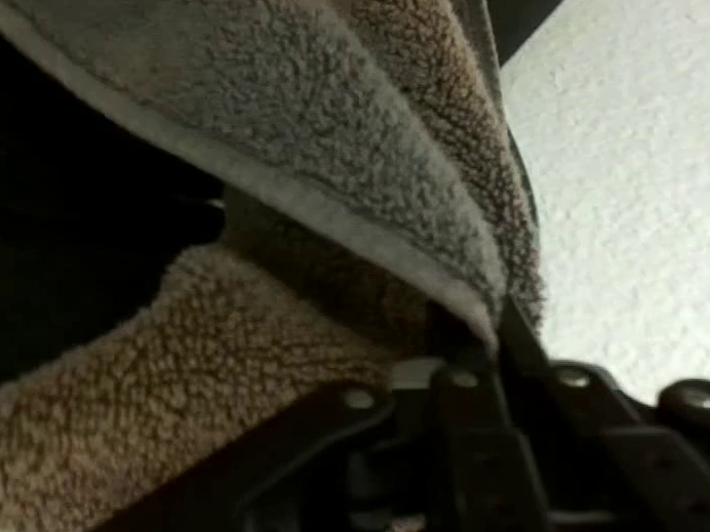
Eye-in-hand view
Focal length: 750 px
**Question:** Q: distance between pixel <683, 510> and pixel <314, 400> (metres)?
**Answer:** 0.055 metres.

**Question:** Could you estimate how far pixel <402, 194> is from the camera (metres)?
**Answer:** 0.153 metres.

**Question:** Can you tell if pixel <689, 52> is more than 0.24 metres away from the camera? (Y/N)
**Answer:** Y.

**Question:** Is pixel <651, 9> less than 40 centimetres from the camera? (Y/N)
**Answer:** N.

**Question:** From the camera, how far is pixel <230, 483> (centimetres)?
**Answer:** 9.9 centimetres.

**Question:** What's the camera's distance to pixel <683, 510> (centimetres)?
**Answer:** 8.9 centimetres.

